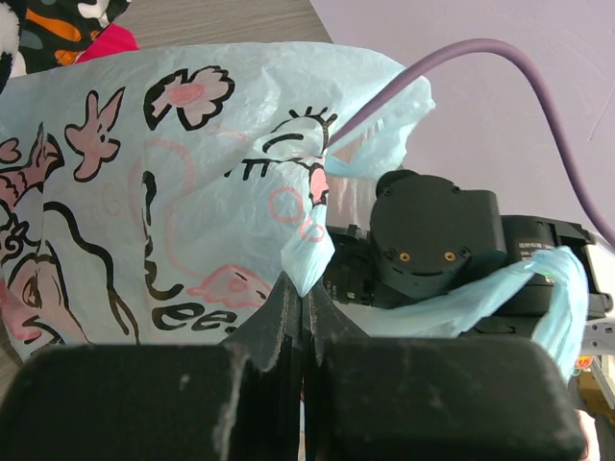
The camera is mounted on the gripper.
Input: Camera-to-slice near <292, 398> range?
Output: Slice not visible.
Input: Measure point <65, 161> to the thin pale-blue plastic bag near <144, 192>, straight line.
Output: 6.7 cm.
